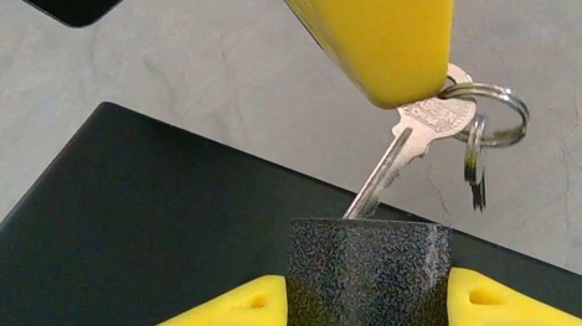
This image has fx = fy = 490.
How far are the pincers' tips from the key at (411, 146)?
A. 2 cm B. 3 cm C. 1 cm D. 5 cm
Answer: B.
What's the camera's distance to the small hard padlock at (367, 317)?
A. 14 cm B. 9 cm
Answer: B.
